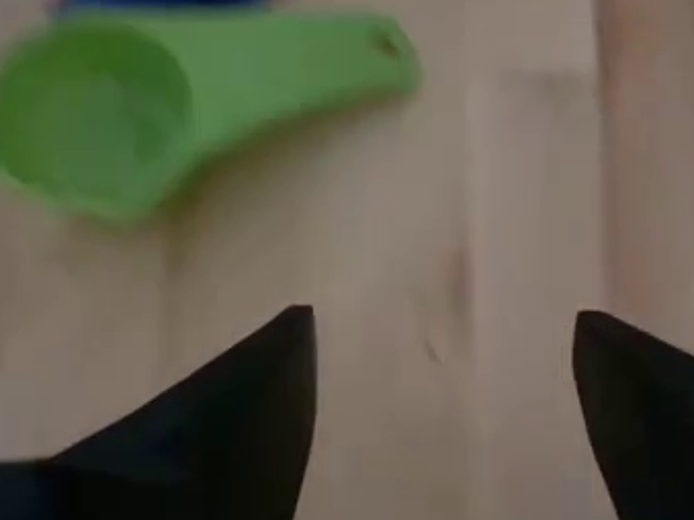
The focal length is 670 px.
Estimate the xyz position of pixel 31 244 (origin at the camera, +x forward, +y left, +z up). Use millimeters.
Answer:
(201, 92, 5)

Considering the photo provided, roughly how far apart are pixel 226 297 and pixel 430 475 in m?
0.08

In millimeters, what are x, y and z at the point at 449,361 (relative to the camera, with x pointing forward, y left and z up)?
(190, -30, -29)

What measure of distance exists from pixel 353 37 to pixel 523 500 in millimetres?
141

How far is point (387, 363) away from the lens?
0.19 metres

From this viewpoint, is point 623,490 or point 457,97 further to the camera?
point 457,97

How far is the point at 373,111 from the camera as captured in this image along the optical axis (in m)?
0.21

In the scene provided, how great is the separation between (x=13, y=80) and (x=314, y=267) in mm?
95

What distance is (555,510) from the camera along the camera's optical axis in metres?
0.18

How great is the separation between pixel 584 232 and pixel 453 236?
4.0 cm

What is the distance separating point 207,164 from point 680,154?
0.15 metres

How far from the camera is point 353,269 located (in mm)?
197

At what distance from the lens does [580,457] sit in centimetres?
18.2

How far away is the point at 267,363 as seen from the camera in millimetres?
83

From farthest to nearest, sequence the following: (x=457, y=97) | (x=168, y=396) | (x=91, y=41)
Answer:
(x=457, y=97) → (x=91, y=41) → (x=168, y=396)

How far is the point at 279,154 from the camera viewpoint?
0.21 meters

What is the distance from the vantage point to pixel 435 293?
19.5 centimetres

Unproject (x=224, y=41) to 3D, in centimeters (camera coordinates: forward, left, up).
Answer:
(18.9, 3.5, 6.2)

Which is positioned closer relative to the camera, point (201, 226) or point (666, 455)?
point (666, 455)

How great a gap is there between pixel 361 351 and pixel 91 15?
4.71 inches

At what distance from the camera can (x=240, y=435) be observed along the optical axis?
0.07 metres

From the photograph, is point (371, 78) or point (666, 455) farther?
point (371, 78)

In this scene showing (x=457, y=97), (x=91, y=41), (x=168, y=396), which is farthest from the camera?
(x=457, y=97)
